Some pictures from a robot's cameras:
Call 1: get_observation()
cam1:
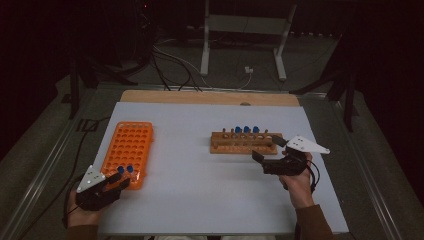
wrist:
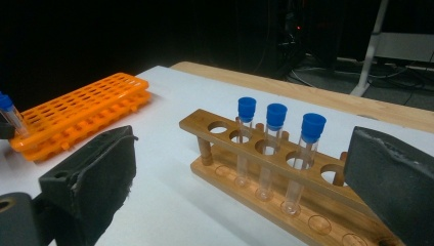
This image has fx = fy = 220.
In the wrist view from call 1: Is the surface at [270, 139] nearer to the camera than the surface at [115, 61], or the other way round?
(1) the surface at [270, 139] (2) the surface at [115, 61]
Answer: 1
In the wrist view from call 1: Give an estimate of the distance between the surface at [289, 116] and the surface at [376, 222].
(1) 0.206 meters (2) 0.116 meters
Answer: 1
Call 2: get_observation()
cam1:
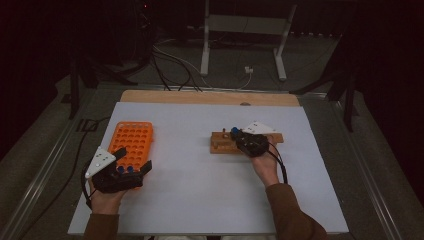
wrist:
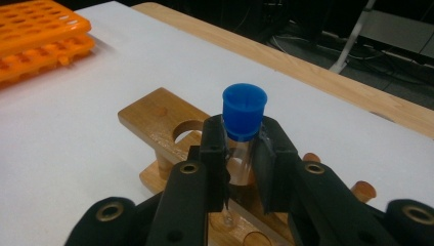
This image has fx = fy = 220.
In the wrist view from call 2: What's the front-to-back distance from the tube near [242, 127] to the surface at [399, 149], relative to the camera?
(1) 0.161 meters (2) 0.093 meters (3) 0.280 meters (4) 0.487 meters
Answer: 1
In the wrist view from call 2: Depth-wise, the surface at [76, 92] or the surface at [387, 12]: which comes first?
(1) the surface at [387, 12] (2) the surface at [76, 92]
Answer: 2
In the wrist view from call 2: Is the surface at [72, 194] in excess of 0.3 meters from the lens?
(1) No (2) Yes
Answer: 1
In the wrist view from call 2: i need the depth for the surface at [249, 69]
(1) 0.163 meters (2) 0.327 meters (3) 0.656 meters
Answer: 2
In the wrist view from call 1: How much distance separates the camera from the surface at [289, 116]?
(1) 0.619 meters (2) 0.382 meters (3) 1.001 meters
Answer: 2
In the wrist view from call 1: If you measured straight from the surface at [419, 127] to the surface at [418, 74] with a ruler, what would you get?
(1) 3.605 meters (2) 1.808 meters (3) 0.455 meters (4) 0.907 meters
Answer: 2
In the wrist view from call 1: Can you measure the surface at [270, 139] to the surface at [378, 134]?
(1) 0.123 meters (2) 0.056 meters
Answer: 1
